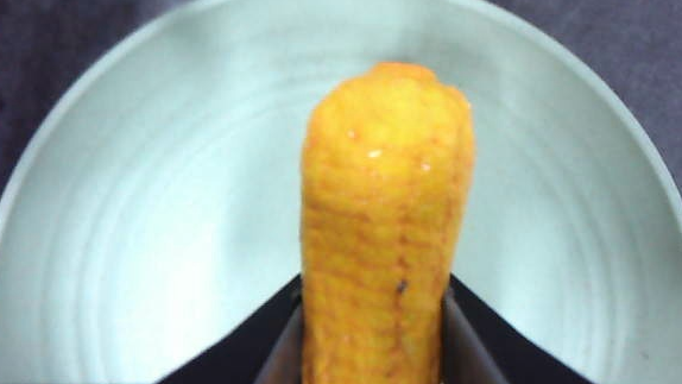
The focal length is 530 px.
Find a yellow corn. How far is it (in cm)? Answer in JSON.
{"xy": [389, 150], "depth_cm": 9.8}
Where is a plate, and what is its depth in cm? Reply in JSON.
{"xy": [145, 226], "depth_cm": 16.6}
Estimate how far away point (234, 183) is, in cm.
16.7
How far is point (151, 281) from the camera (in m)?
0.168
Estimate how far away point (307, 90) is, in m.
0.163
